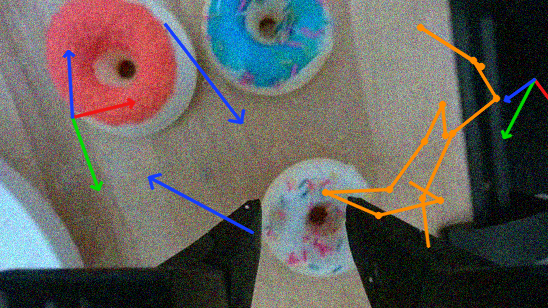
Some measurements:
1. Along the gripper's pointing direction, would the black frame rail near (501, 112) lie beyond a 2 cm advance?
Yep
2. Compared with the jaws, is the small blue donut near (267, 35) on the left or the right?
left
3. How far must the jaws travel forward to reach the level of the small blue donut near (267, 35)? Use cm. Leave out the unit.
1.5
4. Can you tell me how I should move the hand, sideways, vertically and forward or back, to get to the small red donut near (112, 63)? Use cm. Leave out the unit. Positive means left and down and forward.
[6.9, -5.3, 0.7]
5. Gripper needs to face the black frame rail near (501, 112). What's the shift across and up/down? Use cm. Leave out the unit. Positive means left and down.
[-9.5, -3.1]
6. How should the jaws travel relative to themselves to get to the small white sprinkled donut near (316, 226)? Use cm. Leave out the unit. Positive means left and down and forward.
[-0.6, 1.1, 0.2]
